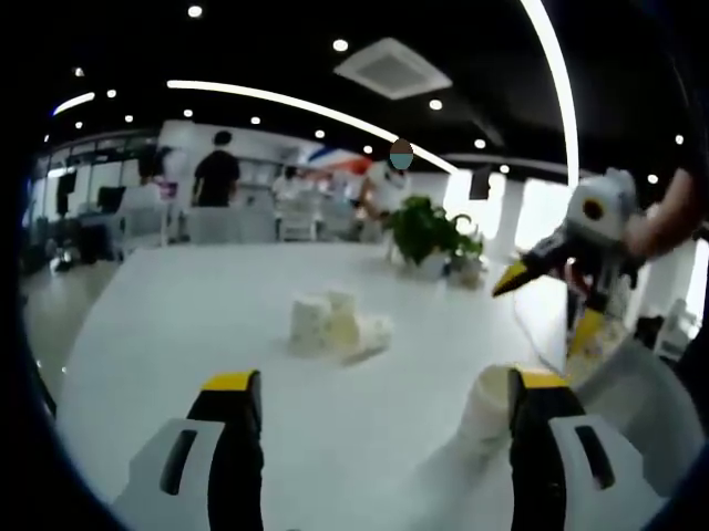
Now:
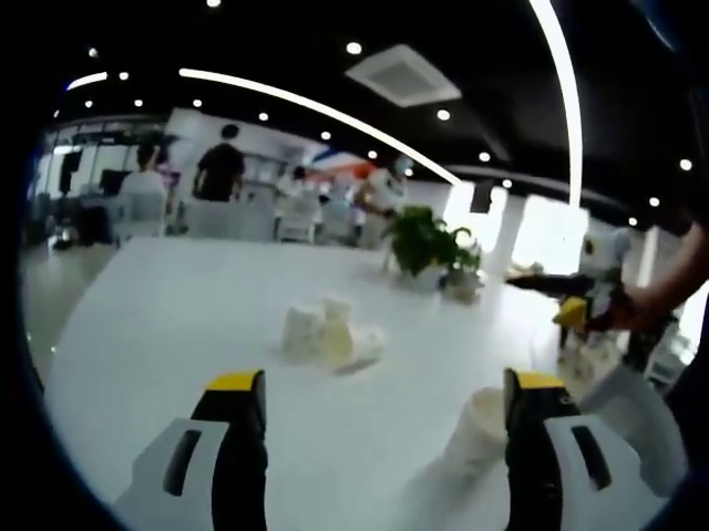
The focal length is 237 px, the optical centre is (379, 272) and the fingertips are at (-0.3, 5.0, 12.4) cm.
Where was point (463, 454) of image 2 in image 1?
[476, 433]
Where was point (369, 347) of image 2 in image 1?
[376, 336]
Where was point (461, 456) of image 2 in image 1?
[474, 435]
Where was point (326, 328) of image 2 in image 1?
[332, 319]
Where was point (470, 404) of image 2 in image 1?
[479, 383]
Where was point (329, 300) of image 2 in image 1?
[333, 292]
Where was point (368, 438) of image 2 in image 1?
[379, 424]
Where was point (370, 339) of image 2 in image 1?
[377, 327]
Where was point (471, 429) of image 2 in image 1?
[482, 409]
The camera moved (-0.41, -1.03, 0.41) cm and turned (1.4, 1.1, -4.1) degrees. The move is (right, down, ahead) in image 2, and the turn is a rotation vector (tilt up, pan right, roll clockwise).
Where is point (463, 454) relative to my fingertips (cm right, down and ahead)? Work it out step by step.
In image 1: (476, 433)
Lens distortion: too large to triangulate
Estimated depth: about 15.5 cm
Right of the camera: about 7.5 cm
Down from the camera: about 16.3 cm
From the fingertips = (right, down, depth) - fingertips = (7.5, 16.3, 15.5) - (-0.3, 5.0, 12.4) = (7.8, 11.3, 3.1) cm
Would the fingertips close on that exact spot? no
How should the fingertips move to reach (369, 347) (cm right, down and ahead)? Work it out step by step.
In image 1: (376, 336)
Lens distortion: small
Corrected for the turn = (376, 336) rotated by (-1.4, -1.1, 4.1) degrees = (367, 342)
Disparity in y = 342 - 347 = -5 px, too small to triangulate
Estimated depth: about 33.9 cm
Right of the camera: about -1.5 cm
Down from the camera: about 11.2 cm
From the fingertips = (right, down, depth) - fingertips = (-1.5, 11.2, 33.9) - (-0.3, 5.0, 12.4) = (-1.2, 6.2, 21.5) cm
Would the fingertips close on that exact spot? no
